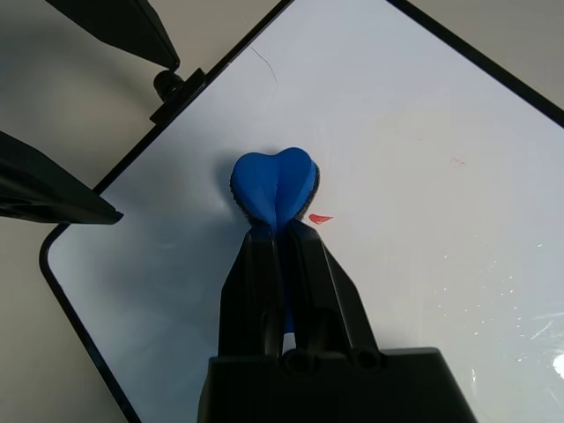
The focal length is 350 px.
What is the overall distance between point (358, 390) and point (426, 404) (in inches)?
0.49

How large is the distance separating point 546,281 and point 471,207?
1.80 inches

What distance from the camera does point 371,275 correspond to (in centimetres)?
16.8

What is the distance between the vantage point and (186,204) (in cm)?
18.5

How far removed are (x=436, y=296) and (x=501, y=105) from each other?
101 millimetres

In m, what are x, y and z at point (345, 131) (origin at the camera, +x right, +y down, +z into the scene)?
(0.035, -0.041, 0.180)

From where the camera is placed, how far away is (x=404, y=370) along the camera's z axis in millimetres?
68

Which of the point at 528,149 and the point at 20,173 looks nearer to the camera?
the point at 20,173

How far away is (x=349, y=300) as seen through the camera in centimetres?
9.0

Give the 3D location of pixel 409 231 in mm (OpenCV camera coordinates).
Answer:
(64, 10, 169)

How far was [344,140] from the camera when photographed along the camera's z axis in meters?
0.179

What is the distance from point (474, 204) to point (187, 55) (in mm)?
173

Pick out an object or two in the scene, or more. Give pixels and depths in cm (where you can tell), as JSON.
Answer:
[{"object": "eraser", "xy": [276, 181], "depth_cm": 14.1}, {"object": "whiteboard", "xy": [397, 175]}]

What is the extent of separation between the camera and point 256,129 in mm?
186

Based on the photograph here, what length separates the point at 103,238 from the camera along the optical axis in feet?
0.610

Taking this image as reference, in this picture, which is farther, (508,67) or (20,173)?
(508,67)

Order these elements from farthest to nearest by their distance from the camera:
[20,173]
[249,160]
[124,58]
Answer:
[124,58] → [249,160] → [20,173]

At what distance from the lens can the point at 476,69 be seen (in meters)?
0.176
